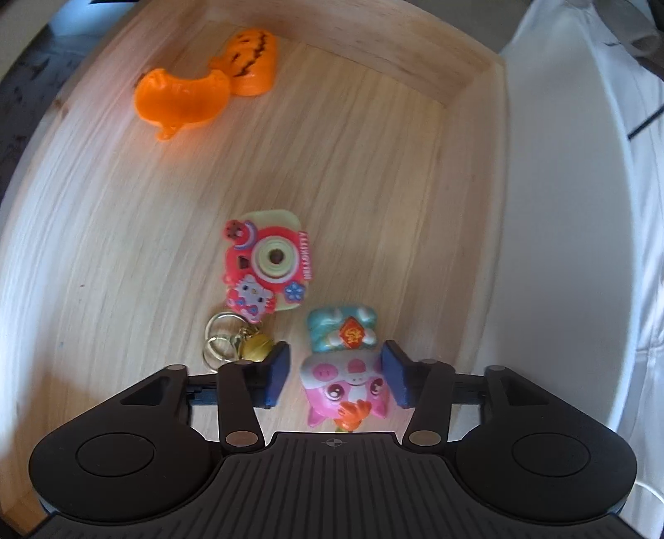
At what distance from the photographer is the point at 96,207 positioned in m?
0.15

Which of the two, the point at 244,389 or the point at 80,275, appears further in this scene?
the point at 80,275

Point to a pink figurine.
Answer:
(347,382)

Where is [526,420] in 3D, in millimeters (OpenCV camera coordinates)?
(48, 36, 59)

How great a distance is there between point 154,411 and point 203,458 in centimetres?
2.2

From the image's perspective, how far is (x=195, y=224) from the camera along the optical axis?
16.1cm

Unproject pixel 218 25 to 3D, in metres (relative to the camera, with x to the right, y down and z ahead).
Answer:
(-0.086, -0.193, 0.174)

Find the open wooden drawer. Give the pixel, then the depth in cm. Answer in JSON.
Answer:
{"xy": [374, 66], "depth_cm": 19.5}

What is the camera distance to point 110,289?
5.75 inches

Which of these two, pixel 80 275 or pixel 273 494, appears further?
pixel 80 275

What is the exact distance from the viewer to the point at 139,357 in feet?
0.48

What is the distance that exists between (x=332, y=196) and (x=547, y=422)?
0.16 meters

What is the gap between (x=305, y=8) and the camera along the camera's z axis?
0.522 feet

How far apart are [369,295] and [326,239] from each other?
0.04m

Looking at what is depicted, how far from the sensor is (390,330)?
180mm

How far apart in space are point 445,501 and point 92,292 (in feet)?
0.62

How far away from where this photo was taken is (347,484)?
4.8 cm

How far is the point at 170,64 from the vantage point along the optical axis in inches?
6.47

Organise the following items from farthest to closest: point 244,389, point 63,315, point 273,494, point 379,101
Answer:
point 379,101 > point 63,315 > point 244,389 > point 273,494
